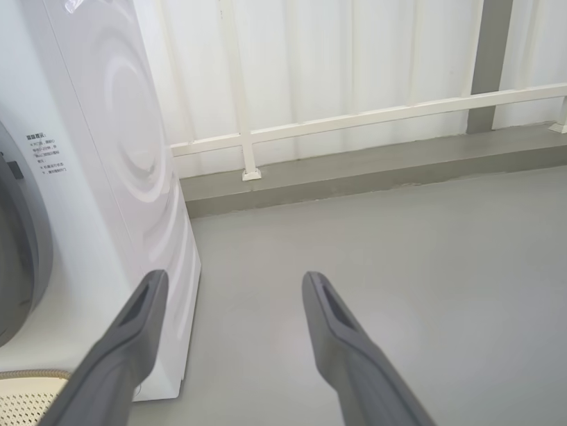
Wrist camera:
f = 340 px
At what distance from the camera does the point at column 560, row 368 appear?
604 millimeters

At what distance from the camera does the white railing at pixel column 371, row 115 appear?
1361 millimeters

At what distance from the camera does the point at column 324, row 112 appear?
1366 millimeters

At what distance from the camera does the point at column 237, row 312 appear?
794 millimeters

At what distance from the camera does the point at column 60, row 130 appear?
345 millimeters

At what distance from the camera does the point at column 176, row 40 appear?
1208 millimeters

